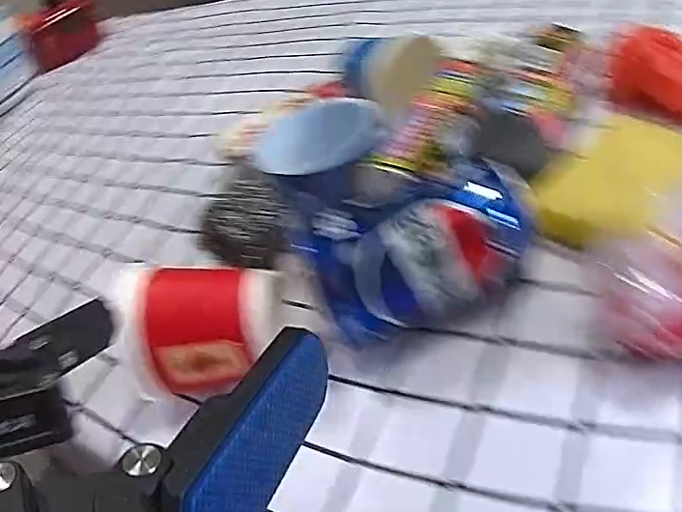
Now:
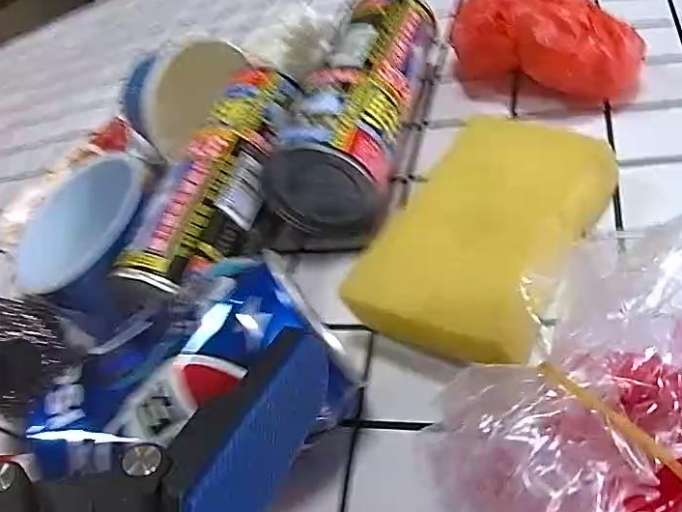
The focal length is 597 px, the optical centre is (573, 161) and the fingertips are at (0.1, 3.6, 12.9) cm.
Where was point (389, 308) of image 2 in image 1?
[560, 211]
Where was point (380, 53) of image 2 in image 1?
[557, 66]
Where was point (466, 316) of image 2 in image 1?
[607, 220]
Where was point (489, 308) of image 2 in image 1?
[621, 219]
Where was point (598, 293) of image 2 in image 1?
out of view
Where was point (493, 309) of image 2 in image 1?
[623, 220]
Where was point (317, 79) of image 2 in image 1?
[512, 75]
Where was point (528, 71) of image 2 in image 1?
[656, 96]
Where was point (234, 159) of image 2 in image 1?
[452, 114]
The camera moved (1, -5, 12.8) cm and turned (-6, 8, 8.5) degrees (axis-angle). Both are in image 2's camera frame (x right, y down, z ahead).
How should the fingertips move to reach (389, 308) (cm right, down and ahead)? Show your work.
Match in image 1: (560, 211)
Lens distortion: small
Corrected for the turn = (560, 211) rotated by (6, -8, -8.5) degrees = (479, 156)
Shift in y = 156 - 308 = -152 px
Pixels from centre = 156 - 161 = -5 px
Depth = (focal length × move down - pixels from centre × move ahead) / shift = (597 × (-5) - (-5) × 12.8) / (-152) = (-2985 - (-64)) / (-152) = -2921 / (-152) = 19.2 cm
Right of the camera ≈ -6.2 cm
Down from the camera ≈ 5.0 cm
Offset = (right, down, depth) - fingertips = (-6.2, 5.0, 19.2) - (0.1, 3.6, 12.9) = (-6.3, 1.4, 6.3) cm
Is that point where the fingertips would close? no
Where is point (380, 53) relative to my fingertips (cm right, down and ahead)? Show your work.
Match in image 1: (557, 66)
Lens distortion: too large to triangulate
Depth by eye ≈ 26.5 cm
Right of the camera ≈ -9.0 cm
Down from the camera ≈ -5.0 cm
Offset = (right, down, depth) - fingertips = (-9.0, -5.0, 26.5) - (0.1, 3.6, 12.9) = (-9.1, -8.6, 13.6) cm
Is that point where the fingertips would close? no
